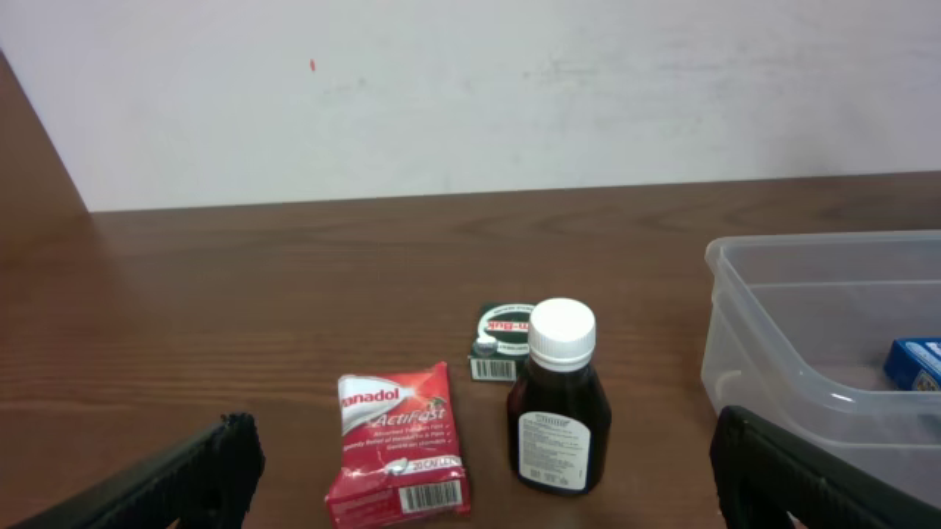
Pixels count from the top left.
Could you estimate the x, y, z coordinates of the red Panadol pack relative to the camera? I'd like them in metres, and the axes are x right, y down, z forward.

(-0.037, 0.108, 0.237)

